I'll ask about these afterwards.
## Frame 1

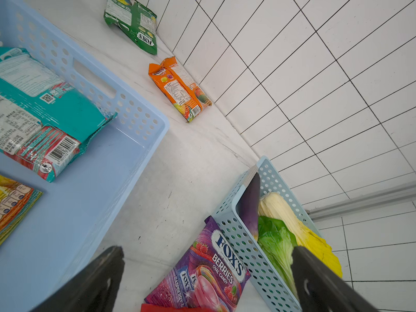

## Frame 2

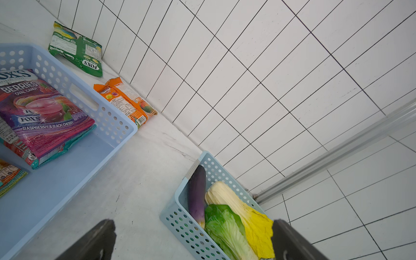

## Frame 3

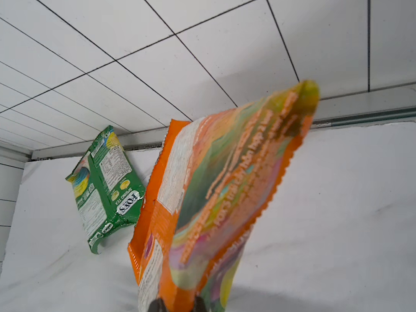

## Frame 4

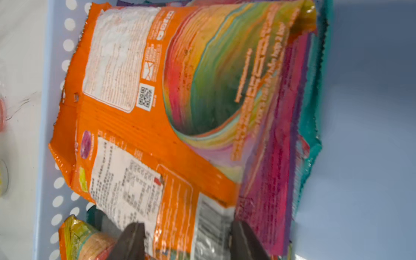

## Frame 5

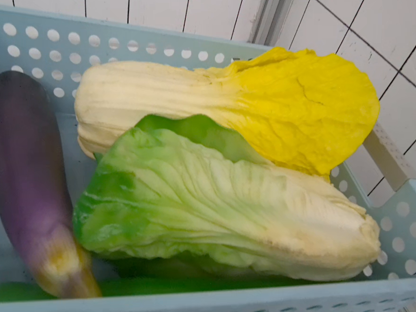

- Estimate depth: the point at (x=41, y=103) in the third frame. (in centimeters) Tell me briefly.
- Roughly 36.8 cm from the viewpoint.
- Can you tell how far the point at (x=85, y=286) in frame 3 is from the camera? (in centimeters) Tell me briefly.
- Depth: 38.6 cm.
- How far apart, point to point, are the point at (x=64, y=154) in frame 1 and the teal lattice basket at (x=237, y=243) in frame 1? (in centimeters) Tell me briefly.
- Just about 30.8 cm.
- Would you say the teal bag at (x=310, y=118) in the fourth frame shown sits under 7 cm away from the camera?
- No
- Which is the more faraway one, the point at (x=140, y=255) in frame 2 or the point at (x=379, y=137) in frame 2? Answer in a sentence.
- That would be the point at (x=379, y=137) in frame 2.
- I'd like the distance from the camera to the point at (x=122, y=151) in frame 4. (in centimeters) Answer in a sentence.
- The point at (x=122, y=151) in frame 4 sits about 13.5 cm away.
